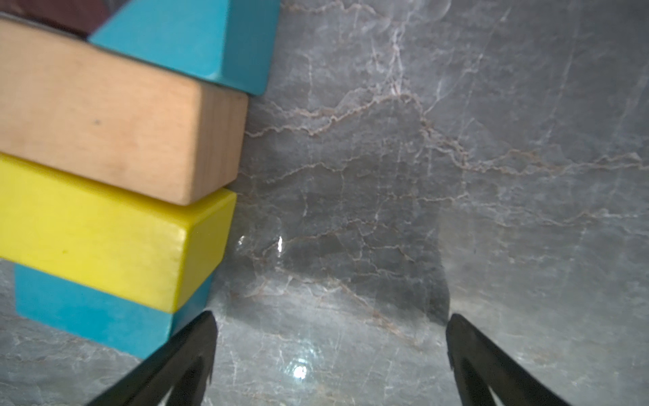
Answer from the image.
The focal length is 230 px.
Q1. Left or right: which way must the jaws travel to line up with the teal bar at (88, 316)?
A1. left

